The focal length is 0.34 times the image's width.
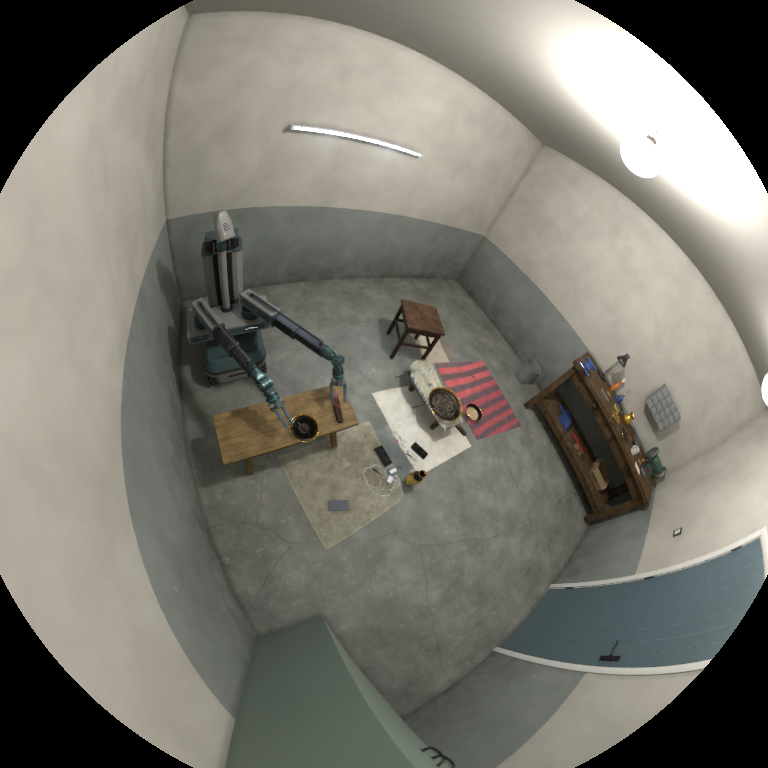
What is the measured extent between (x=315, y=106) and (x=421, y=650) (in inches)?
155.16

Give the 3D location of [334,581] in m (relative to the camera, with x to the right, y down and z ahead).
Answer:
(-0.308, 1.227, 1.259)

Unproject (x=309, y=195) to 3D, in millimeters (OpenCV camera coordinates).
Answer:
(-645, -1633, 1760)

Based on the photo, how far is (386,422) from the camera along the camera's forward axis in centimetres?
202.0

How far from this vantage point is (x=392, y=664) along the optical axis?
0.983m

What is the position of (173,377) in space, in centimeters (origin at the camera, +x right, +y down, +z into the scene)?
(-150.4, -4.6, 141.9)

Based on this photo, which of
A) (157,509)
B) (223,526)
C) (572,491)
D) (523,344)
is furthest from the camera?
(523,344)

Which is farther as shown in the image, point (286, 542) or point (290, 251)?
point (290, 251)

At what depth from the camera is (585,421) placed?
2.525 meters

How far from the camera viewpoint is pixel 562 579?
155.1 centimetres

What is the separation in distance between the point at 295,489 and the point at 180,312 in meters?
1.962

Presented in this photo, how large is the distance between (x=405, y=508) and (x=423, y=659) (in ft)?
4.007

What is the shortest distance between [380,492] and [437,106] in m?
3.266

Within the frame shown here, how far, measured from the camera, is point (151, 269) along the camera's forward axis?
1.033 m

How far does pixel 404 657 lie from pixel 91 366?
224.9 cm

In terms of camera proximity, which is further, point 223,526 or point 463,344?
point 463,344

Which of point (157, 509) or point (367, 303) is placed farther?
point (367, 303)

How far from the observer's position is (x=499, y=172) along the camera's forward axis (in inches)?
85.01

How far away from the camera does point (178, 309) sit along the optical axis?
5.886ft

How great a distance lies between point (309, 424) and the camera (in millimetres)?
1440

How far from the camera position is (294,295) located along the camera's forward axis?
96.23 inches

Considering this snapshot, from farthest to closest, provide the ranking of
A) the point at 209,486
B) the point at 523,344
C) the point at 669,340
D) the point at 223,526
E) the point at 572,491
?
the point at 523,344 > the point at 572,491 > the point at 669,340 > the point at 209,486 > the point at 223,526

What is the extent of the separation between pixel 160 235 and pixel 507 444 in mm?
3508
